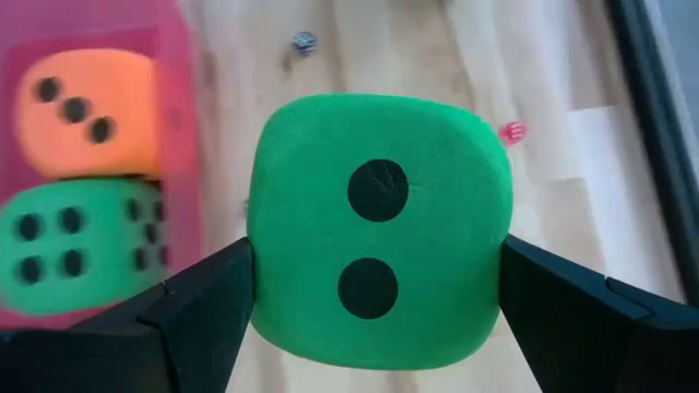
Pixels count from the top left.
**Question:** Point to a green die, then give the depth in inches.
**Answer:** (x=377, y=223), 3.9 inches

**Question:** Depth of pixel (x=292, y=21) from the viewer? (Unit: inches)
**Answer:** approximately 12.1 inches

